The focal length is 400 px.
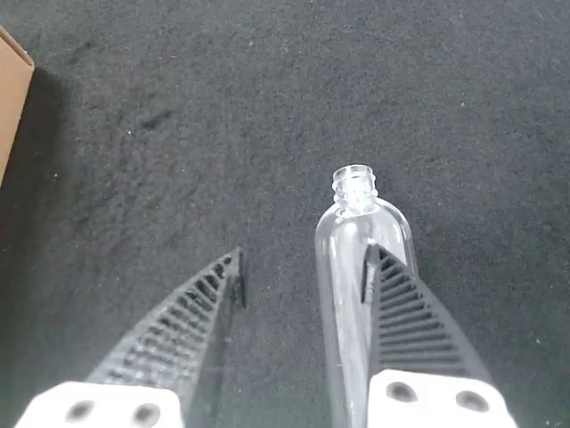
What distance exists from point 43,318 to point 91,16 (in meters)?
0.190

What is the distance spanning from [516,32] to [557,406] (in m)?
0.191

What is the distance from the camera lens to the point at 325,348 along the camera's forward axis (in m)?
0.184

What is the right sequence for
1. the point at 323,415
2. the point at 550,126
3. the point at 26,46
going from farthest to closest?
the point at 26,46
the point at 550,126
the point at 323,415

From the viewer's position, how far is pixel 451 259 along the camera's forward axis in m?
0.191

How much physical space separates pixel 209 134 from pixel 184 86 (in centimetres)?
3.6

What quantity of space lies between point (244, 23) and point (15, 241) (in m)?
0.180

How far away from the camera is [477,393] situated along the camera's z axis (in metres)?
0.078

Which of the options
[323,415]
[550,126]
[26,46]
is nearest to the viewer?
[323,415]

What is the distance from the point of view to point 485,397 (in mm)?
78

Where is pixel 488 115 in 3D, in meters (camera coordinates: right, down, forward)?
(0.109, -0.049, 0.212)

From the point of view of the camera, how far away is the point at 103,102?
0.240 m

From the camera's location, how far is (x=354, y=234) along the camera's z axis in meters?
0.169

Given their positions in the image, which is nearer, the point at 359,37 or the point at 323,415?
the point at 323,415

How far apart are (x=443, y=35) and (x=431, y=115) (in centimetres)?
5.3

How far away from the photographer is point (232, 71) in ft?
0.781

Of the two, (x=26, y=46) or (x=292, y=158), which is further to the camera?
(x=26, y=46)

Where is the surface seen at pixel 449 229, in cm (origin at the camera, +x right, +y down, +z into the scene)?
(8.1, 1.0, 19.6)

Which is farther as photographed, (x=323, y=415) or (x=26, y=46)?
(x=26, y=46)

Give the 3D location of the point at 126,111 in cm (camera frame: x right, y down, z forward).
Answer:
(-9.0, -5.7, 23.6)

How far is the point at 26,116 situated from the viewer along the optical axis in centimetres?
24.3

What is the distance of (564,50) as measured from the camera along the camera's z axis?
0.220 meters

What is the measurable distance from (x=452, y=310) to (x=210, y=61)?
0.189m
